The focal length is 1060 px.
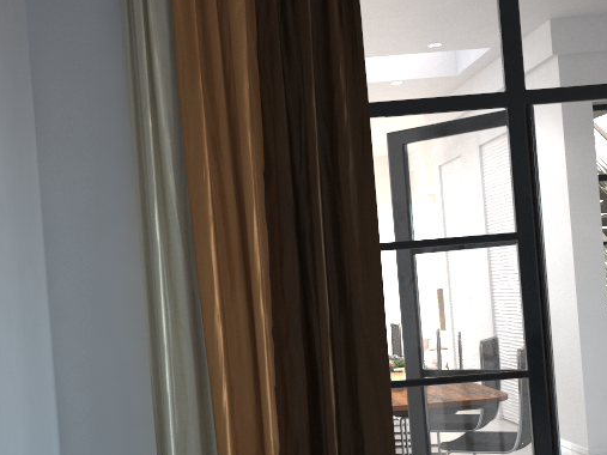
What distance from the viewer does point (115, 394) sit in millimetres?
3654

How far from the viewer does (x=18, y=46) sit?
11.3ft

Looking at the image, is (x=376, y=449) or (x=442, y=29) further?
(x=442, y=29)

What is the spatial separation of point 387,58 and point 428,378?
1.20 m

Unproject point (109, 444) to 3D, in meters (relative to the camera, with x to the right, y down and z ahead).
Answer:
(-0.68, 0.76, 3.64)

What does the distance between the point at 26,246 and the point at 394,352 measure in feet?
4.80

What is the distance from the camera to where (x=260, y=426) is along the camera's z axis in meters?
3.62

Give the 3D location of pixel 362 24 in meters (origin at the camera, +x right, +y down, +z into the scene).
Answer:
(0.21, -0.75, 4.05)

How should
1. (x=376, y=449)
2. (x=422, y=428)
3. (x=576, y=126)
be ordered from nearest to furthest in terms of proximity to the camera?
(x=376, y=449), (x=422, y=428), (x=576, y=126)

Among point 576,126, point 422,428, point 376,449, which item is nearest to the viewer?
point 376,449

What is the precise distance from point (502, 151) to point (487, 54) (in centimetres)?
36

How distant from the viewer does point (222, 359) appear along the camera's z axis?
141 inches

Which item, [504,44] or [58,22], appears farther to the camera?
[504,44]

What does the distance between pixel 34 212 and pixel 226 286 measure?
70cm

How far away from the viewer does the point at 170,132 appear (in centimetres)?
367

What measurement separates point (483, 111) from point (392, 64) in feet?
1.25

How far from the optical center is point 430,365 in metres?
4.00

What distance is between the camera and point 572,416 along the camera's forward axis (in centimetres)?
861

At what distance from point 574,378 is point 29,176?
6.07m

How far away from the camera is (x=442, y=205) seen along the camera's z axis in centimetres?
404

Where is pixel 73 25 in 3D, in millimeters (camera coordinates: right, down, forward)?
(-807, -710, 3715)

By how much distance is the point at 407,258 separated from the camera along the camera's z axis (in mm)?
4015

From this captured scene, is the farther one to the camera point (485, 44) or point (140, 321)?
point (485, 44)
